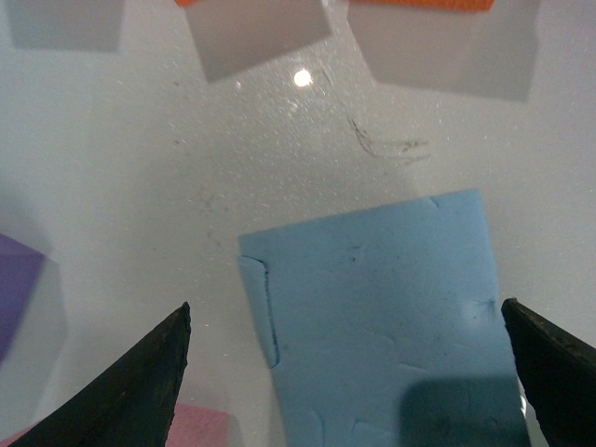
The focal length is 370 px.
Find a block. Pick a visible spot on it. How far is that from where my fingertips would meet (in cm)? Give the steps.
Where the fingertips would meet: pixel (327, 311), depth ≈ 10.0 cm
Block: pixel (379, 326), depth ≈ 8.5 cm
Forward = object depth − fingertip depth = 8.5 − 10.0 = -1.5 cm
Right of the fingertips ≈ 1.1 cm
Down from the fingertips ≈ 0.0 cm
Total distance = √(forward² + right² + down²) = √((-1.5)² + 1.1² + 0.0²) = 1.9 cm
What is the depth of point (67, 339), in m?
0.17
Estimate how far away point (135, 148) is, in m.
0.17
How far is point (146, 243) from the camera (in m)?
0.17
